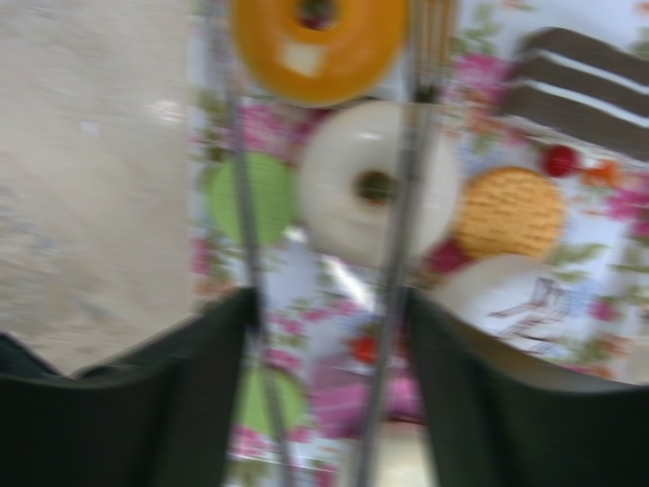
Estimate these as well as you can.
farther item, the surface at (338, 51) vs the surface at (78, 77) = The surface at (78, 77).
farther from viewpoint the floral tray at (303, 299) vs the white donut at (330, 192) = The floral tray.
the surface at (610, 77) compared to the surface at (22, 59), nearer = The surface at (610, 77).
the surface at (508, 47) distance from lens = 16.5 cm.
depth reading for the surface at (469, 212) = 17.7 cm.
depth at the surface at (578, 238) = 18.8 cm.
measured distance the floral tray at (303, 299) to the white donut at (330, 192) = 7.3 cm.
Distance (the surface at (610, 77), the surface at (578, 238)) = 7.4 cm.
